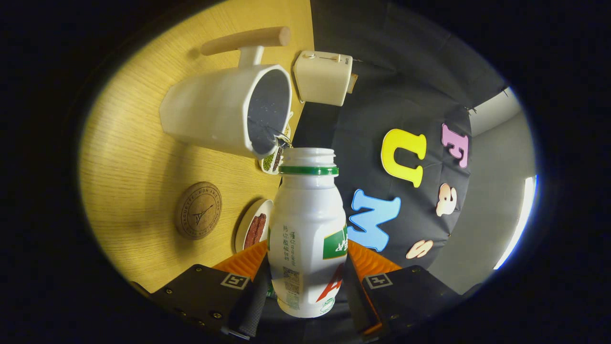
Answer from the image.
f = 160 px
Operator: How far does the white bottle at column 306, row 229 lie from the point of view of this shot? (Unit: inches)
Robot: Its depth is about 3.3 in.
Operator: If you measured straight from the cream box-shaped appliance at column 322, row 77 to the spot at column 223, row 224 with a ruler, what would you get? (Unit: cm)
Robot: approx 46.9 cm
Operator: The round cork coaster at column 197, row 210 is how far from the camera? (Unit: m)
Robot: Maybe 0.167 m.
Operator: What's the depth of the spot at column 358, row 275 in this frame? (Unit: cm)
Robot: Estimated at 7.7 cm.
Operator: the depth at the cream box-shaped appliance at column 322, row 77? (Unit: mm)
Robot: Looks like 342 mm.
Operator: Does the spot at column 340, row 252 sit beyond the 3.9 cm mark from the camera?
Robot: Yes
